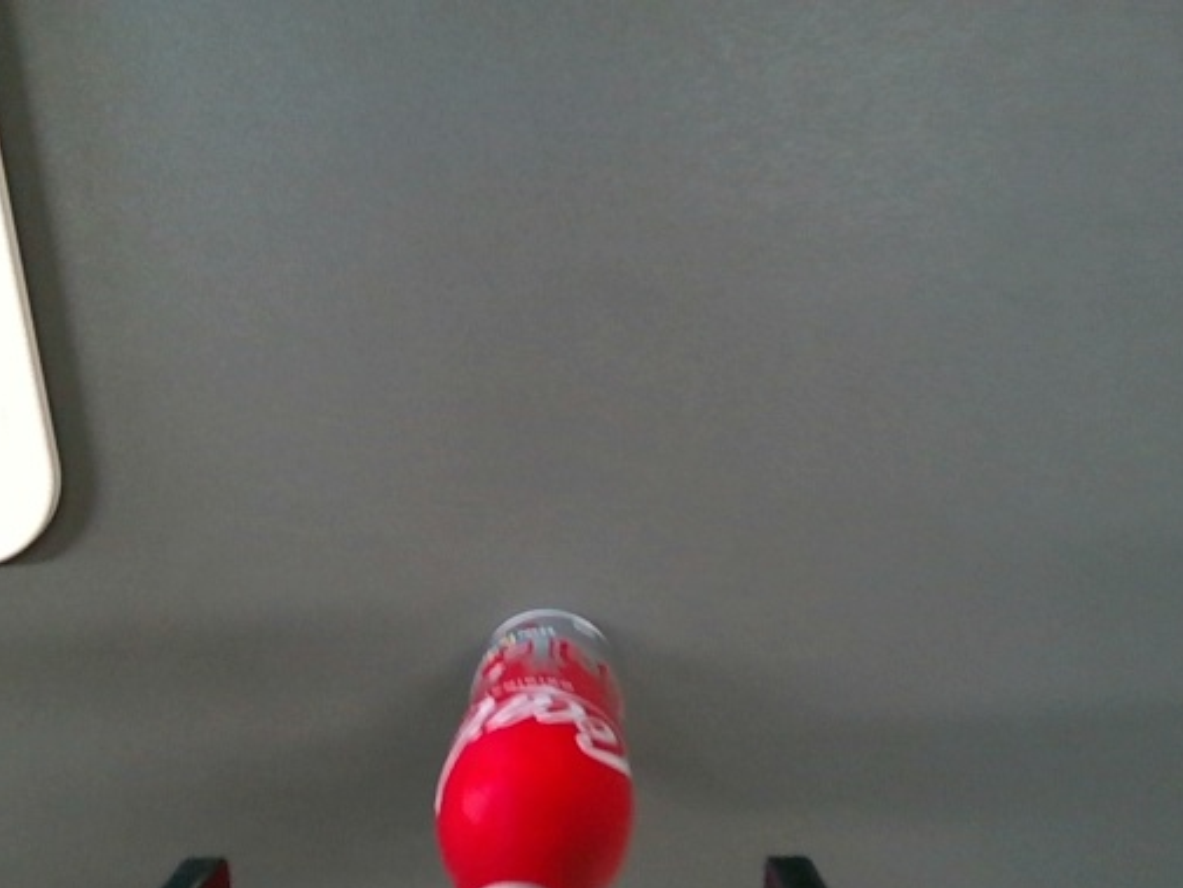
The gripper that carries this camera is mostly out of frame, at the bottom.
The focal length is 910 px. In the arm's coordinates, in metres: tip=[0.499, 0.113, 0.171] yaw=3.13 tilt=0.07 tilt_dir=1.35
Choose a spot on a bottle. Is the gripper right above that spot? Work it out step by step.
Bottle: at (537, 786)
Going straight down, the gripper lands at: (503, 768)
Error right in the picture ≈ 0.007 m
Error up in the picture ≈ -0.002 m
Picture right, in the arm's axes = (cos(yaw), sin(yaw)) = (cos(3.13), sin(3.13)) = (-1.000, 0.012)
Picture up, in the arm's axes = (-sin(yaw), cos(yaw)) = (-0.012, -1.000)
Move = error right × picture right + error up × picture up = 0.007 × (-1.000, 0.012) + (-0.002) × (-0.012, -1.000) = (-0.007, 0.002) m
Target = tip + move = (0.499, 0.113) + (-0.007, 0.002) = (0.492, 0.115) m
Distance to move = √((-0.007)² + 0.002²) = 0.007 m
Lined up (within 0.02 m)? 0.007 < 0.02, so yes
